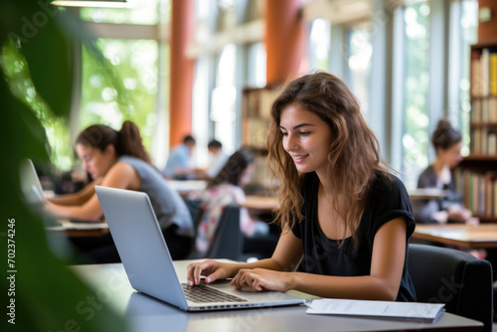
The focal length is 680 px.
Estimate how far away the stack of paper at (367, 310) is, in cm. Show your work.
Endpoints: (305, 305), (444, 311)
Real size ≈ 28.3 cm
Size in pixels = √((444 − 305)² + (311 − 305)²) = 139 px
Depth = focal length × real size / size in pixels = 680 × 28.3 / 139 = 138.4 cm
